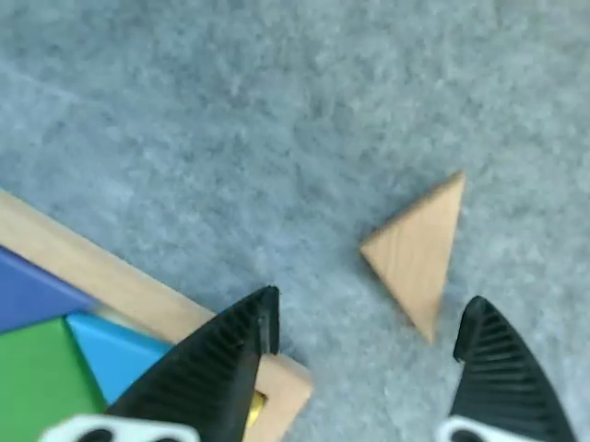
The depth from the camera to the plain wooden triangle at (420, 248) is 11.3 centimeters.
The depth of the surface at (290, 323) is 12.3 centimeters.
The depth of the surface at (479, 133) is 11.9 centimeters.
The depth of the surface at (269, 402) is 11.7 centimeters.
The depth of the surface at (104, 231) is 11.7 centimeters.
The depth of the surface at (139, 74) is 11.3 centimeters.
